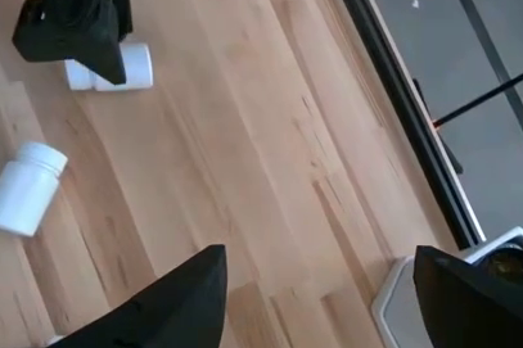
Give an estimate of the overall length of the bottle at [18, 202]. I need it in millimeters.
71
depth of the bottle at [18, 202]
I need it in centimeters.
31.7
